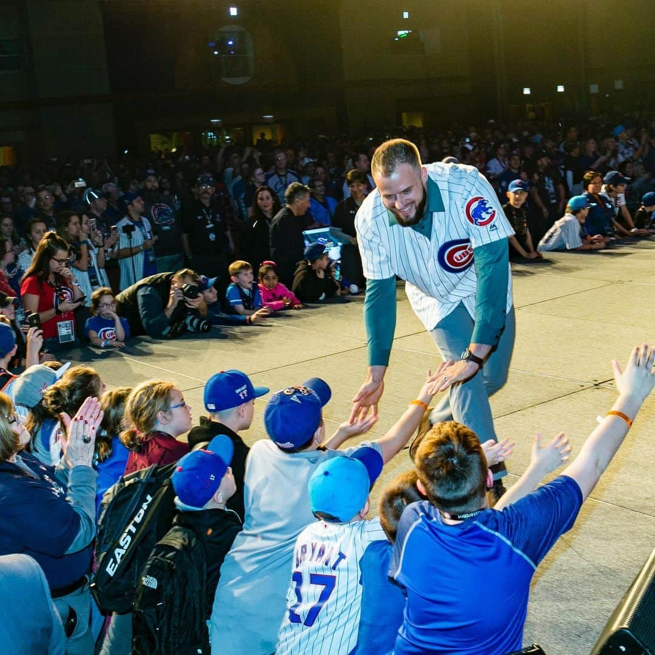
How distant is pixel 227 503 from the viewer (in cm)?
346

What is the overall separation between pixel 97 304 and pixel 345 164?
9514mm

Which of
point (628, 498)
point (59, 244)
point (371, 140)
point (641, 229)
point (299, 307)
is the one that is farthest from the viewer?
point (371, 140)

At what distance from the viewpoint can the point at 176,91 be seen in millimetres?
26781

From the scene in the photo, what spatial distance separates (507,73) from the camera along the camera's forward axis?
3177 cm

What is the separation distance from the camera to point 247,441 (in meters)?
6.12

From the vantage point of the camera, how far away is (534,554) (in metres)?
2.50

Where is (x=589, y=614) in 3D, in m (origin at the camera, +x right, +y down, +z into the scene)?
(1.09, 1.19, 3.71)

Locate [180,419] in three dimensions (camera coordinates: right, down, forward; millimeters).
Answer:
(-635, 397, 3865)

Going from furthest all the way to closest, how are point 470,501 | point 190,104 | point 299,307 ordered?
point 190,104, point 299,307, point 470,501

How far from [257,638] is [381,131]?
24.6 meters

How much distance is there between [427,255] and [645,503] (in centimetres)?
176

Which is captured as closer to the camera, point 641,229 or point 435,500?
point 435,500

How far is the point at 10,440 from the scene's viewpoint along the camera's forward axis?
124 inches

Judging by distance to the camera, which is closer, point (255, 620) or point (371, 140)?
point (255, 620)

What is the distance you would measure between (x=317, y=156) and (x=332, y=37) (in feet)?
32.6

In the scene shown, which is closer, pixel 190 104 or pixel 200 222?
pixel 200 222

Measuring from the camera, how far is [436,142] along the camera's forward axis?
20.8 meters

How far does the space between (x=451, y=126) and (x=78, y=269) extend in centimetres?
1885

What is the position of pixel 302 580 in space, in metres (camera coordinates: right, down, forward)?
(-0.08, 0.79, 2.78)

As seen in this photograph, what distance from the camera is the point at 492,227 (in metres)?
4.28

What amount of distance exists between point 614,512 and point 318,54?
26.2 meters

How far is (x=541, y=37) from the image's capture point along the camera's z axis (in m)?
31.9
